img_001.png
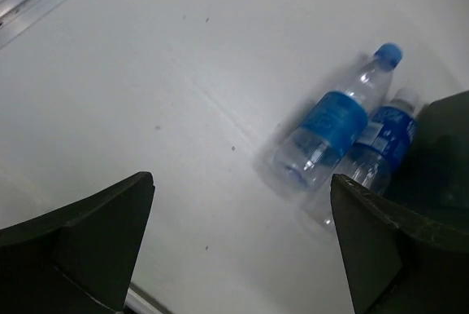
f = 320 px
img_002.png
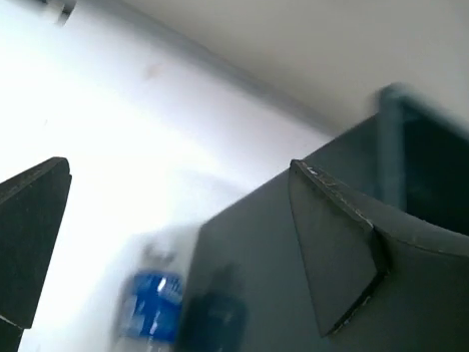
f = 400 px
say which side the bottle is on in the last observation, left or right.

left

